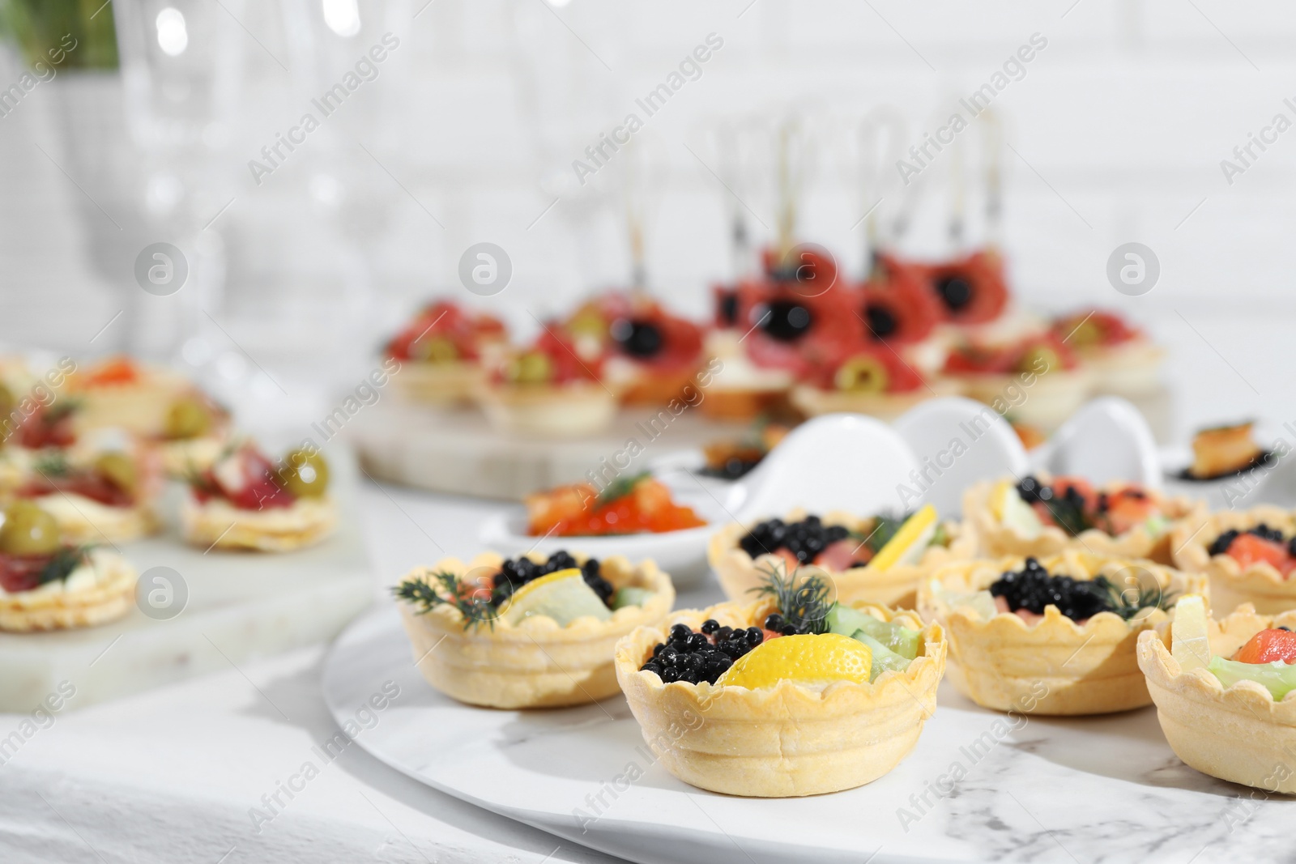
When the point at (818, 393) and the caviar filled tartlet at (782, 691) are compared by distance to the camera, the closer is the caviar filled tartlet at (782, 691).
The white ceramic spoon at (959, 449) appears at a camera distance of 61.6 centimeters.
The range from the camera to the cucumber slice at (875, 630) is 47.4 centimeters.
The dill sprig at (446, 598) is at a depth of 49.4 centimeters.
